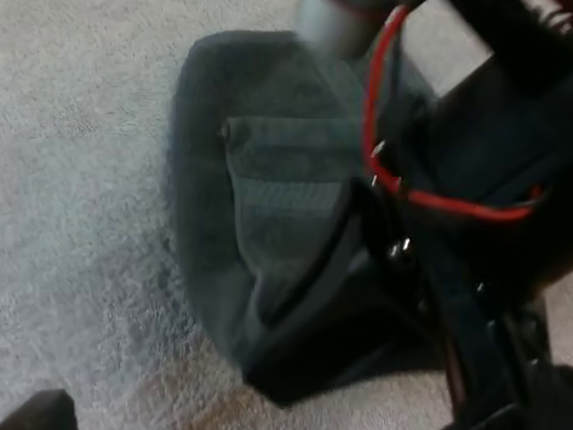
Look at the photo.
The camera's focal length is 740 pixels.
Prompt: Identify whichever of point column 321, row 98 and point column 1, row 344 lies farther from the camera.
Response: point column 321, row 98

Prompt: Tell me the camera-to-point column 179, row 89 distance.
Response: ~44.8 centimeters

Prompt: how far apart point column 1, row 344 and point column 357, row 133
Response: ~23.2 centimeters

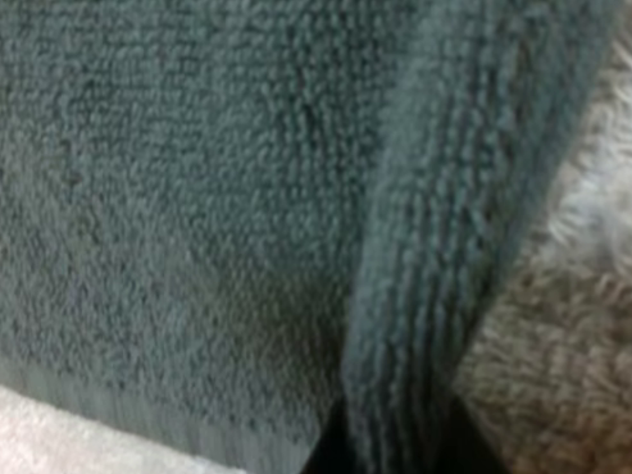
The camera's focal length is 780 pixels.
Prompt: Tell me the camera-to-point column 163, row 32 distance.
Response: ~11.9 centimeters

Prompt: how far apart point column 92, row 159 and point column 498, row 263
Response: ~7.0 centimeters

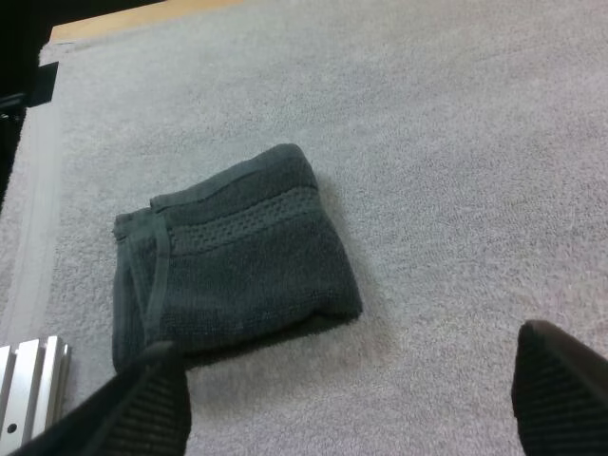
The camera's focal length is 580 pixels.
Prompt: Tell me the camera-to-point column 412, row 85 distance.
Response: ~48.0 centimeters

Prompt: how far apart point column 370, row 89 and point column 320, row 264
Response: ~20.4 centimeters

